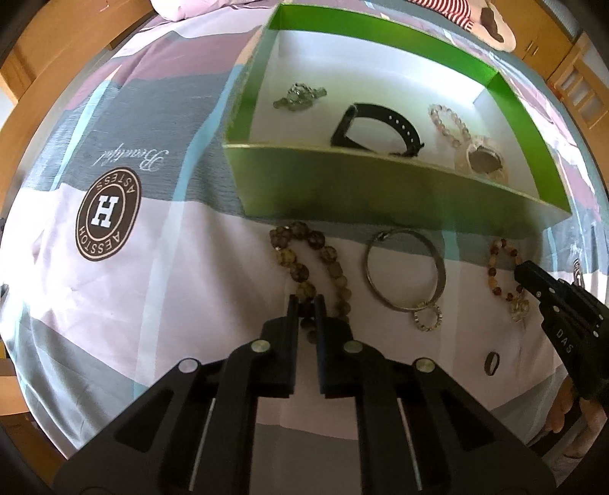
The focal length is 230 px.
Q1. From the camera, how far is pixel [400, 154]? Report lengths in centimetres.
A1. 17.1

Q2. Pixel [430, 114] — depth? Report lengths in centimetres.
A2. 19.8

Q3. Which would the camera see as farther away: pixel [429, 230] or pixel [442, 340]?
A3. pixel [429, 230]

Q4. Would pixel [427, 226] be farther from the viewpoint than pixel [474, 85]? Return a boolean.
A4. False

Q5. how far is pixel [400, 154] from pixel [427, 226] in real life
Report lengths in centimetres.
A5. 6.4

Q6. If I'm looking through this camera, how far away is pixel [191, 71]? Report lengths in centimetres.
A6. 19.2

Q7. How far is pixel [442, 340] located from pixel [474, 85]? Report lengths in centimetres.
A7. 30.7

